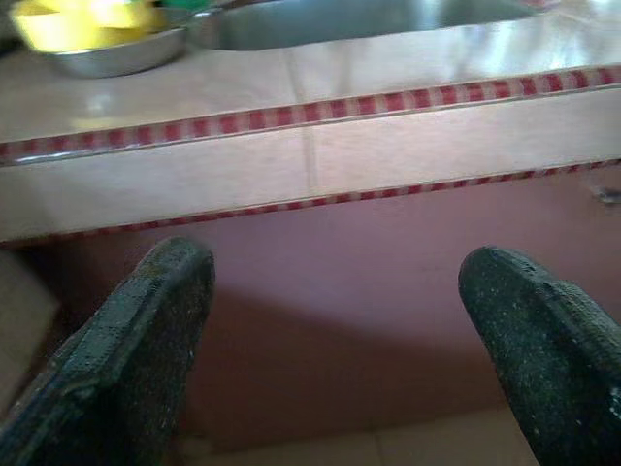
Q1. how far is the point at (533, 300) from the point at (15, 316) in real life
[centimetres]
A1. Looks like 39.1 centimetres.

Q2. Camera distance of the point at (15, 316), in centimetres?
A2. It's roughly 32.5 centimetres from the lens.

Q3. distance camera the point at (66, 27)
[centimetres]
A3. The depth is 32.3 centimetres.

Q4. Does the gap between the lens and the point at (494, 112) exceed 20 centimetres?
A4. Yes

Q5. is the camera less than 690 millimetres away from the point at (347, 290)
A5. Yes

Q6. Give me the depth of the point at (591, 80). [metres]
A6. That's 0.275 metres.

